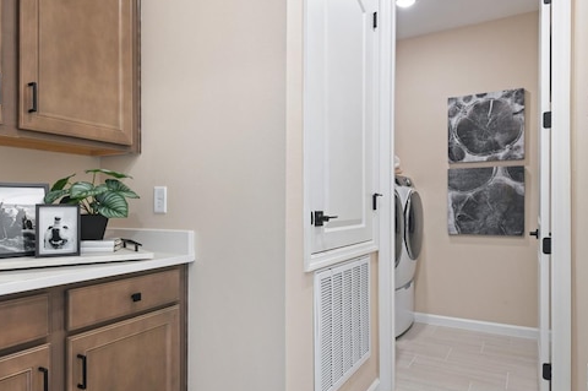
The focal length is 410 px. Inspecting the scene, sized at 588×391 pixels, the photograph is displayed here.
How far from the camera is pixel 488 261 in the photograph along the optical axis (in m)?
3.63

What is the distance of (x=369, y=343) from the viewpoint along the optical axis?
2.27 metres

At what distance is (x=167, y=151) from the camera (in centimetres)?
180

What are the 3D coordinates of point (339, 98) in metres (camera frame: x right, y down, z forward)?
(0.21, -0.45, 1.92)

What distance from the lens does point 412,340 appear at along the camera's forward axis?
11.1 feet

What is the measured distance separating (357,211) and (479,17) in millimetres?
2541

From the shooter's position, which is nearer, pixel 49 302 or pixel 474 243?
pixel 49 302

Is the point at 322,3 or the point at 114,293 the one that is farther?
the point at 322,3

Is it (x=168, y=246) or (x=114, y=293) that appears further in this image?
(x=168, y=246)

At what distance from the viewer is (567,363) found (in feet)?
6.55

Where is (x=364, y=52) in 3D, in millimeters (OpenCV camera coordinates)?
(379, -775, 2219)

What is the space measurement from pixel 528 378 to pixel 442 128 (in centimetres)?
213

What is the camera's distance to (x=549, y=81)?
6.89ft

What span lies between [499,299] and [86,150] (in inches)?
134

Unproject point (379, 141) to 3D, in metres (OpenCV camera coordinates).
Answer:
(0.49, -0.31, 2.39)

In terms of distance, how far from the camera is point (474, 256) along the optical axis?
12.1 feet

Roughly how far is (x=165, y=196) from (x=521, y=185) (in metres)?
3.00

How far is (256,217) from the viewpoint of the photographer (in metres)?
1.56

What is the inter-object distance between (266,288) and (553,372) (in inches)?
61.5

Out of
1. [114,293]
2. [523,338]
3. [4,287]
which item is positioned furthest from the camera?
[523,338]

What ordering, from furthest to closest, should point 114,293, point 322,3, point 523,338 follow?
point 523,338
point 322,3
point 114,293

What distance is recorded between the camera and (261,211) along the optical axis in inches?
61.0

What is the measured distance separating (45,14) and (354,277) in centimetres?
175
